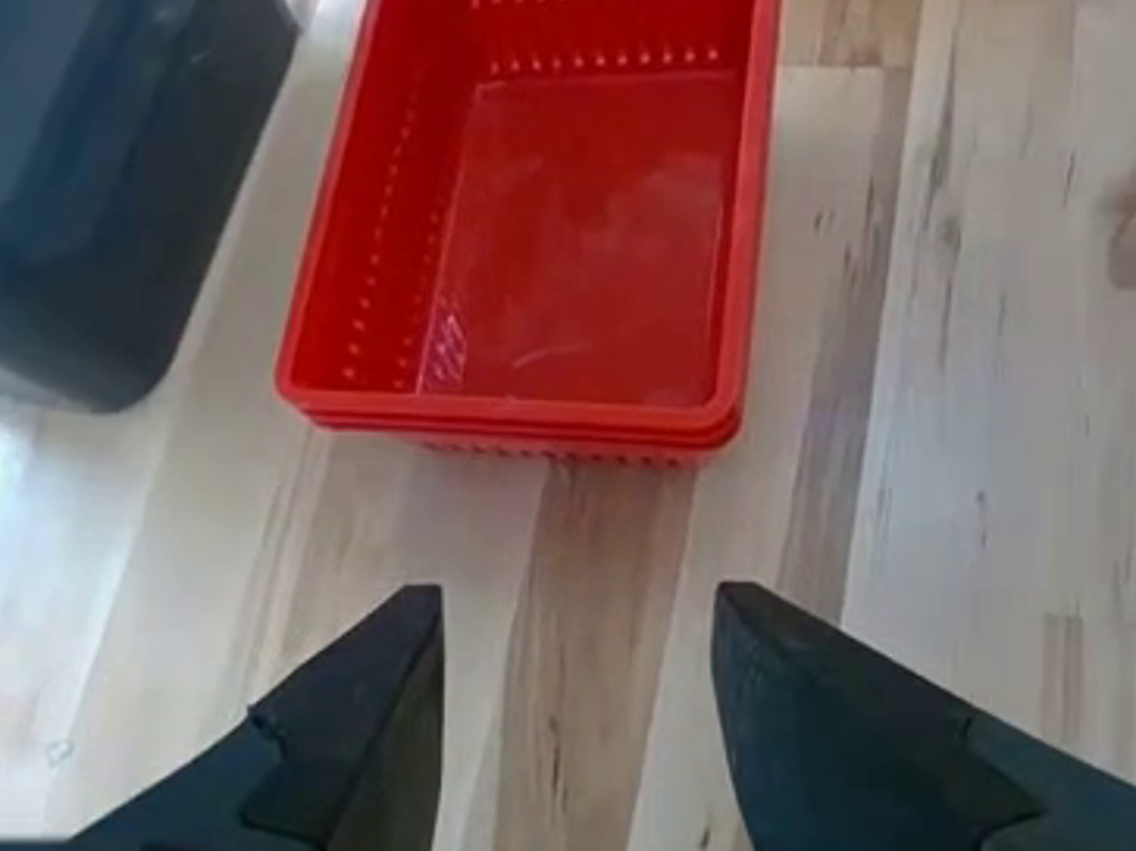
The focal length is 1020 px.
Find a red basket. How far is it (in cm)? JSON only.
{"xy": [524, 311], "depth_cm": 31.7}
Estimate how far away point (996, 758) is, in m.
0.068
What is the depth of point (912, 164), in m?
0.306
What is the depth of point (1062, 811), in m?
0.061
